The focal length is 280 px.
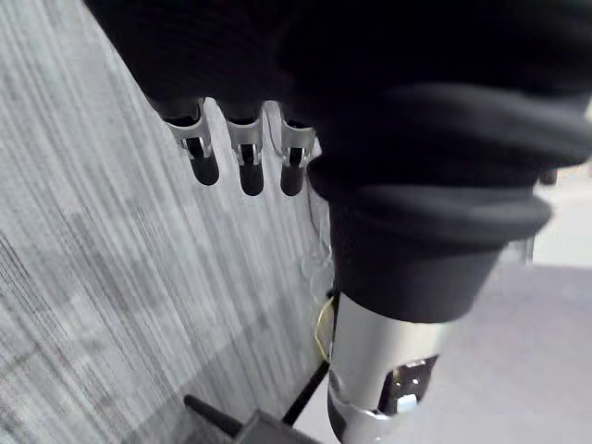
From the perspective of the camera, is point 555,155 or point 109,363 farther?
point 109,363

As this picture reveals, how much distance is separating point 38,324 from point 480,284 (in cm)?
65.4

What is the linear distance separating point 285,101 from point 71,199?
1.878ft

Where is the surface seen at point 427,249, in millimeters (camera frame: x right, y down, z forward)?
(28, 4, 61)

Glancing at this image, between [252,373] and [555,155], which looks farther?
[252,373]

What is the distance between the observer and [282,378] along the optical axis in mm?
937

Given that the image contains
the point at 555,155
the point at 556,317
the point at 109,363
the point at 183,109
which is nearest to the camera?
the point at 555,155

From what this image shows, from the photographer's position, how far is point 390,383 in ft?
0.294

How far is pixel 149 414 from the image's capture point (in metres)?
0.619

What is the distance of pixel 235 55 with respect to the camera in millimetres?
62

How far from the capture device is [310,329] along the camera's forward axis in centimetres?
101.9

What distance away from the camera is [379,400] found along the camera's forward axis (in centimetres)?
9.5

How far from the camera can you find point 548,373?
86.3cm

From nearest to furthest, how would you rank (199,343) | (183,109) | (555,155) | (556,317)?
(555,155), (183,109), (199,343), (556,317)

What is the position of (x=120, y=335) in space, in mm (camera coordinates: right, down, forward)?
(-370, 214, 570)

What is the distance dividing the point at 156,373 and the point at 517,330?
1.193m

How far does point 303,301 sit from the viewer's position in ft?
3.228

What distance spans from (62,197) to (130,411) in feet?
1.499

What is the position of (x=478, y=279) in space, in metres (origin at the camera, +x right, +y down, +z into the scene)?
(0.045, 0.013, 0.071)

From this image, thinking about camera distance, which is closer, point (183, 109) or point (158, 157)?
point (183, 109)

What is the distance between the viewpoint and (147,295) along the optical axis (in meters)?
0.604

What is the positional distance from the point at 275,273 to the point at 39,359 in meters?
0.555

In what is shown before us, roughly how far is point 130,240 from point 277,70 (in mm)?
615
